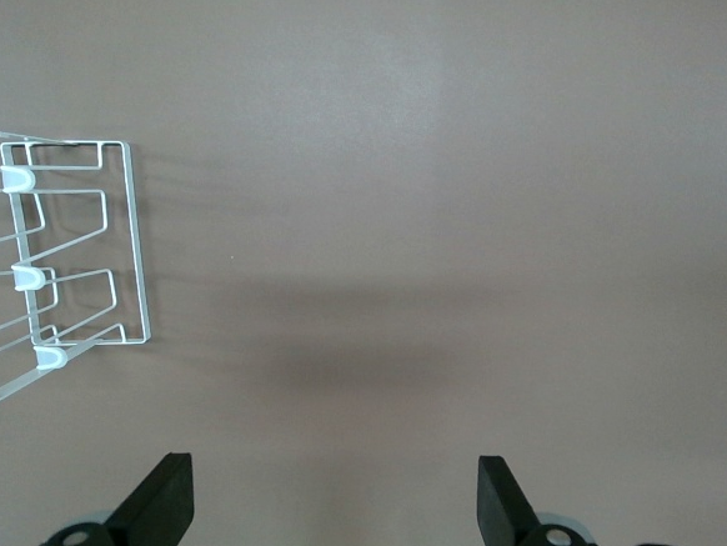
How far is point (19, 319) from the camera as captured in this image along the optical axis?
1.762 feet

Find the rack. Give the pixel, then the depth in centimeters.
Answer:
[50, 357], 41.3 centimeters

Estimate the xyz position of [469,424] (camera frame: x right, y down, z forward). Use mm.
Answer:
(129, 185, 588)

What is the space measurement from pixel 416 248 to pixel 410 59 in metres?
0.200

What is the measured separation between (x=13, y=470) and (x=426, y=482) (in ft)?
1.701

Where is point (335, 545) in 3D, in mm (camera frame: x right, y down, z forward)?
(-37, 355, 621)

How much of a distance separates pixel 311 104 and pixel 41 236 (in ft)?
1.109

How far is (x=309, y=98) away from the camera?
20.36 inches

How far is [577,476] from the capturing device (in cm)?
60.2

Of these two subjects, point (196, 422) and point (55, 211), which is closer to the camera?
point (55, 211)

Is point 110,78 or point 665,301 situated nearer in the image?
point 110,78

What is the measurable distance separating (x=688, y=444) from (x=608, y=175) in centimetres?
35.5

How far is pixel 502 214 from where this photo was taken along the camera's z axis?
0.540 m

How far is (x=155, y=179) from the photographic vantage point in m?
0.534

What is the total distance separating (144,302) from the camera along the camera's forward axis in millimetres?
558

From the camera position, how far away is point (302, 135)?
52.5 centimetres

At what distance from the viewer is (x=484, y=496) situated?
14.1 cm
